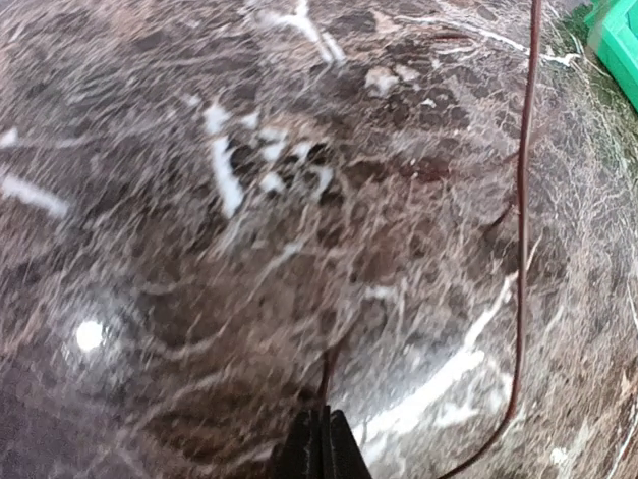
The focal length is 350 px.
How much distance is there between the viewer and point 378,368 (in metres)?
0.11

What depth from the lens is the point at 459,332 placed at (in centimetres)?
11.6

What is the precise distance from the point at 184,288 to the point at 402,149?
0.292 feet

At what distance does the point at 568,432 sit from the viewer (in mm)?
124

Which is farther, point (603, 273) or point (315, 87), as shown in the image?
point (603, 273)

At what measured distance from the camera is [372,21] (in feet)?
0.44

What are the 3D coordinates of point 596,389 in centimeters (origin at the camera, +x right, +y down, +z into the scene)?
(15.0, 8.0, 13.4)

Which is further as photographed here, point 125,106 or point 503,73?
point 503,73

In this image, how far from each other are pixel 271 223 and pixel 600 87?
278 mm

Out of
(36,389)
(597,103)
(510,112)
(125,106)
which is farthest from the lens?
(597,103)

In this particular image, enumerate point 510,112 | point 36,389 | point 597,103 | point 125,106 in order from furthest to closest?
point 597,103
point 510,112
point 125,106
point 36,389

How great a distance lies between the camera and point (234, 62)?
0.371 ft

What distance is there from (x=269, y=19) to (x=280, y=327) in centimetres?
11.6

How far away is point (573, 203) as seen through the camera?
150 mm

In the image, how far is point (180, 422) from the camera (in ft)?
0.29

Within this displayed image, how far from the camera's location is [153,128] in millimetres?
101

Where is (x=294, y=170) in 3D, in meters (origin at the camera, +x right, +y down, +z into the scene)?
(-0.008, -0.022, 0.111)

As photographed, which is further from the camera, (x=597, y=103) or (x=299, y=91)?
(x=597, y=103)

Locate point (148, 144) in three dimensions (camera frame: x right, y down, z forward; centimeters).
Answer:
(-5.5, -3.0, 10.0)

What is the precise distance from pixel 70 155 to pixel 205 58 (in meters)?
0.06

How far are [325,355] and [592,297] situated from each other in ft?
0.48

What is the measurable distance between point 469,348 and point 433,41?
0.14 metres

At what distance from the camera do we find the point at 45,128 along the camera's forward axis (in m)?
0.09
